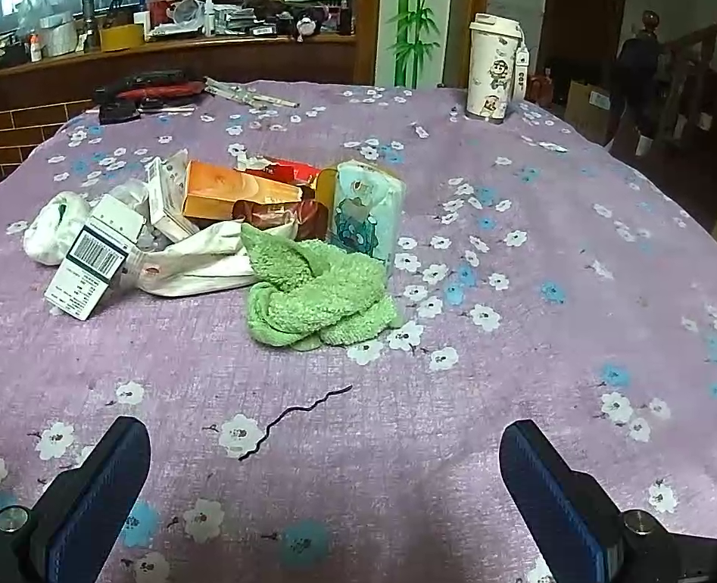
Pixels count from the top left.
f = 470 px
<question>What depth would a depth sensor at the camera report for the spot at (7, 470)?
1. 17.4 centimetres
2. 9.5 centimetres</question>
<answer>1. 17.4 centimetres</answer>
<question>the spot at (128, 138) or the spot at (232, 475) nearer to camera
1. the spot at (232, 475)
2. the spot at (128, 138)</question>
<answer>1. the spot at (232, 475)</answer>
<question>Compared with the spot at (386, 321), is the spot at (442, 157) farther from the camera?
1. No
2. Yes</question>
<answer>2. Yes</answer>
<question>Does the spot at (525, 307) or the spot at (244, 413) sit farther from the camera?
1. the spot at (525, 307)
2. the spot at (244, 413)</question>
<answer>1. the spot at (525, 307)</answer>
